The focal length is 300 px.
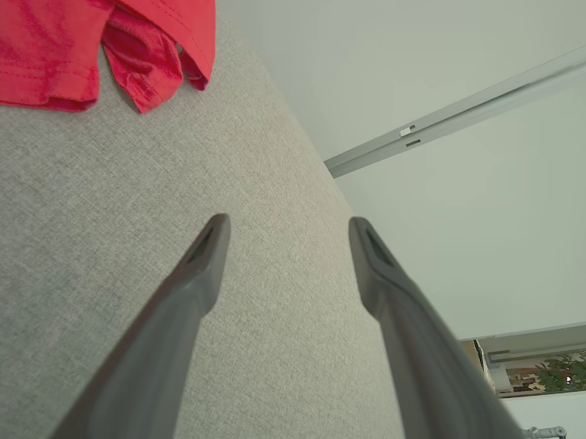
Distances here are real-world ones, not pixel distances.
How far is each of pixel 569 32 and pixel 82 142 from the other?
0.79 meters

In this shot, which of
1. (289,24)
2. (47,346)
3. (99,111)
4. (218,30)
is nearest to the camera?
(47,346)

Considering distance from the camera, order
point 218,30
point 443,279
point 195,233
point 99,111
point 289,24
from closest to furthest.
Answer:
point 99,111 < point 195,233 < point 218,30 < point 289,24 < point 443,279

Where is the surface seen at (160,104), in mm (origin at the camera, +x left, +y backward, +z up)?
(89, -193, 78)

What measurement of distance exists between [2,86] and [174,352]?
14.3 centimetres

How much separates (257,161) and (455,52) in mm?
544

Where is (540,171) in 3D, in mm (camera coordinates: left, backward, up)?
(-589, -716, 116)

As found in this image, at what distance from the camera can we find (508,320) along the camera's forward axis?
104.9 cm

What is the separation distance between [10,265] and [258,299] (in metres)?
0.15

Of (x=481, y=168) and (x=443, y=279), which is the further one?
(x=443, y=279)

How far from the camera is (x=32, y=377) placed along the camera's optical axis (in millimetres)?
111

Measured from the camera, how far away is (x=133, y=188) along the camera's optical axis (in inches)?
6.41

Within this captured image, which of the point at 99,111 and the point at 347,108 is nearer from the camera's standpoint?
the point at 99,111

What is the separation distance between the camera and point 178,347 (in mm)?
66

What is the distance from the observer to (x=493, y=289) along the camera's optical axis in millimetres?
973

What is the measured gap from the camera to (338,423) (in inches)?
10.68

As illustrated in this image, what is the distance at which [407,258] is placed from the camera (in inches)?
37.50

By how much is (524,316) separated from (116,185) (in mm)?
1276

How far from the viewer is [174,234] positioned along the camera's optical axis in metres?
0.18

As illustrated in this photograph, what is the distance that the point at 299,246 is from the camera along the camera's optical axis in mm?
293

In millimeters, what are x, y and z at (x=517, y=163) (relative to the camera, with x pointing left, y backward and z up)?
(-533, -714, 134)

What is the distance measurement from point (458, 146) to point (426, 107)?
0.14 m

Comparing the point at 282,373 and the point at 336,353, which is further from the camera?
the point at 336,353
